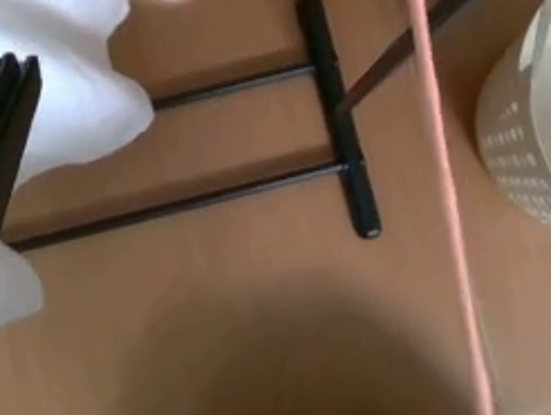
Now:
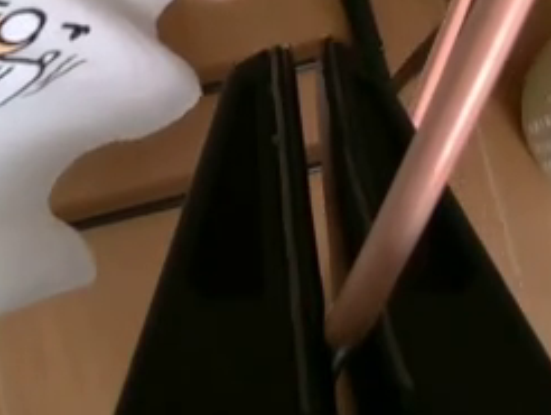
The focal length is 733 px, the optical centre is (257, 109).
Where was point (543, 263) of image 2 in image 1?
[494, 277]
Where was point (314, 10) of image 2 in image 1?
[269, 17]
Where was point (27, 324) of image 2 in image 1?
out of view
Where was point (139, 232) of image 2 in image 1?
[89, 246]
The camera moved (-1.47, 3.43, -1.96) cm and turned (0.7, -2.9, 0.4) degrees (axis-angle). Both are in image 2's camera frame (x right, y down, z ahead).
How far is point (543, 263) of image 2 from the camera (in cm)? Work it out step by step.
In image 1: (494, 277)
Lens distortion: small
Without the rotation = (494, 277) rotated by (-0.7, 2.9, -0.4) degrees = (538, 288)
Parallax in y = 288 - 263 = 25 px
Pixels from centre = 288 - 109 = 179 px
Depth = (focal length * move down - pixels from centre * move ahead) / parallax = (733 * 3.43 - 179 * (-1.96)) / 25 = (2514.19 - (-350.84)) / 25 = 2865.03 / 25 = 114.6 cm
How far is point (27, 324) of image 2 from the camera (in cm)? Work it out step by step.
In image 1: out of view, so can't triangulate
Estimated depth ~ 115.3 cm
